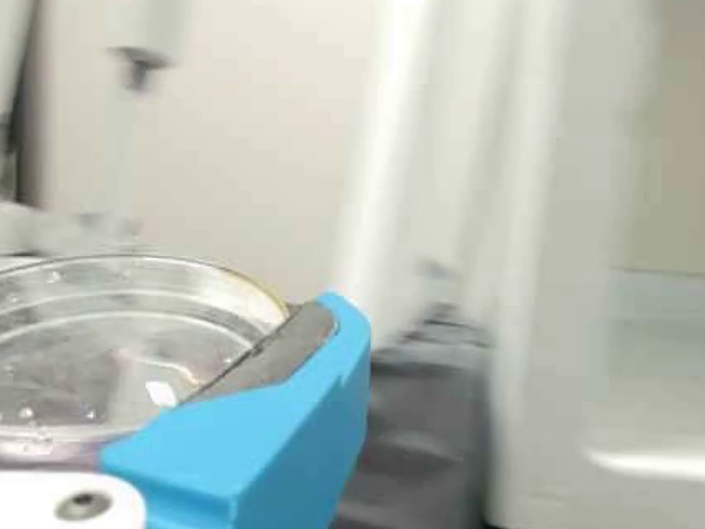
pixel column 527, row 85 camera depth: 29.2 centimetres
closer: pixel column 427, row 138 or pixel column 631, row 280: Pixel column 427, row 138
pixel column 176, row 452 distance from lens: 7.6 centimetres
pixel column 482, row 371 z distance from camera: 30.6 centimetres
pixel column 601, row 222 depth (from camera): 29.7 centimetres
